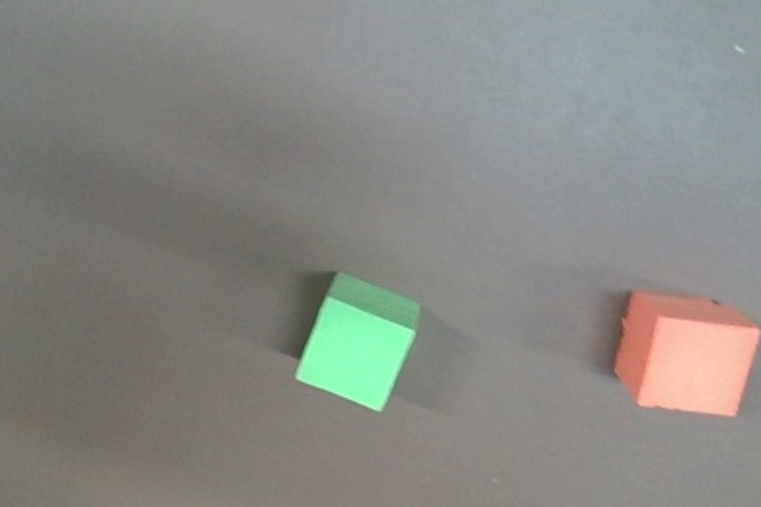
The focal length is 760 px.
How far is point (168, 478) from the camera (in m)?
0.578
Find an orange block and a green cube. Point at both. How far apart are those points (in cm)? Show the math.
Orange block: pixel (687, 350), depth ≈ 45.3 cm
Green cube: pixel (361, 336), depth ≈ 46.9 cm
Gap in the image plane ≈ 19.7 cm
Depth gap = 46.9 - 45.3 = 1.6 cm
Distance = √(gap in the image plane² + depth gap²) = √(19.7² + 1.6²) = 19.8 cm
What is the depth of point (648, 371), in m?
0.459
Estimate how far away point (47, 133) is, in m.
0.496
